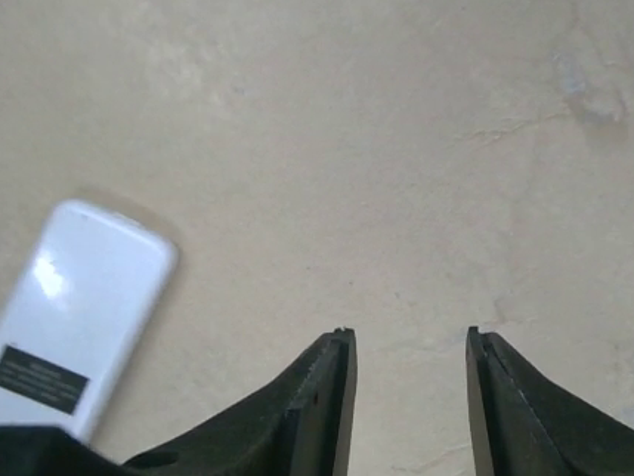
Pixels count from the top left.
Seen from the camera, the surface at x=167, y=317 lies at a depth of 302 millimeters.
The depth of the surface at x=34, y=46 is 304 millimeters.
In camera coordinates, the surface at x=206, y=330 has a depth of 301 millimeters.
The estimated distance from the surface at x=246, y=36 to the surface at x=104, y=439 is 191 millimeters.
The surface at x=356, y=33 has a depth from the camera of 296 millimeters.
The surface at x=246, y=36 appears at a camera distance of 299 millimeters.
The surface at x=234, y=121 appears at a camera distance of 299 millimeters.
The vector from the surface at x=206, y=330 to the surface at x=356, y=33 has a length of 152 millimeters.
